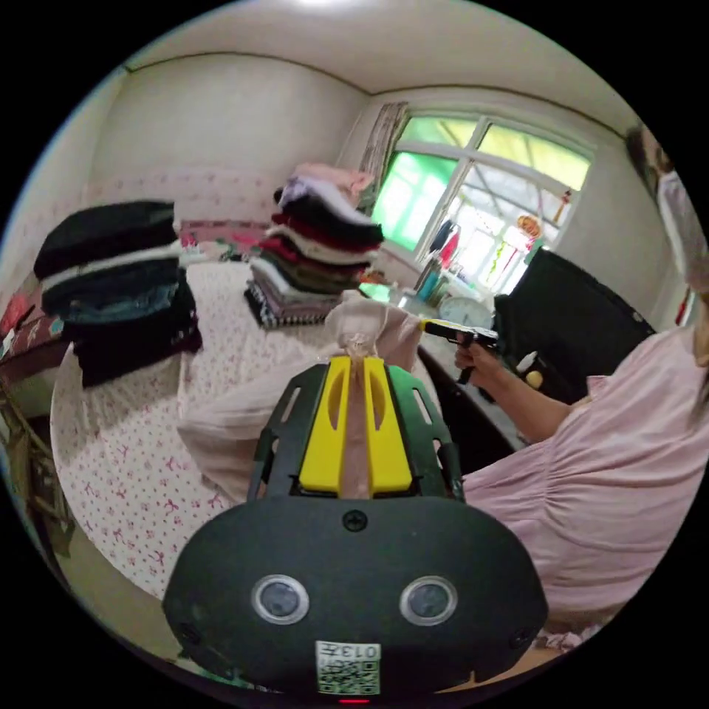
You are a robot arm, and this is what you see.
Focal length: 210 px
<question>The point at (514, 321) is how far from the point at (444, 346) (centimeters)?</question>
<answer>The point at (444, 346) and the point at (514, 321) are 53.3 cm apart.</answer>
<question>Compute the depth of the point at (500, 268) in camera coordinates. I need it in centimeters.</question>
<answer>The point at (500, 268) is at a depth of 332.1 cm.</answer>
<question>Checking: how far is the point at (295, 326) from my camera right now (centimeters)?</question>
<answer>The point at (295, 326) appears at a camera distance of 75.8 cm.</answer>
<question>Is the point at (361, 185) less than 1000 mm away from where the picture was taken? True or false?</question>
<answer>false</answer>
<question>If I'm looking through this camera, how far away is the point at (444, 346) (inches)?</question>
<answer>The point at (444, 346) appears at a camera distance of 40.5 in.</answer>
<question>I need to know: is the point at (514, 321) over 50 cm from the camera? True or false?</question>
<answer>true</answer>
